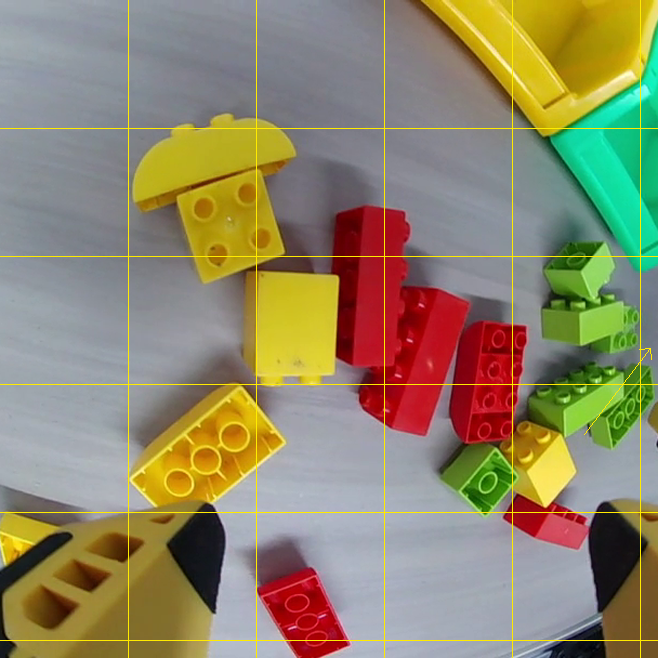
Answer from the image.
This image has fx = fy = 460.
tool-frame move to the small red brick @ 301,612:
4.8 centimetres left, then 13.4 centimetres down, then 4.3 centimetres forward
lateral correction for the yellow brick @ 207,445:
7.5 centimetres left
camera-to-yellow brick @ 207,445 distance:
16.5 centimetres
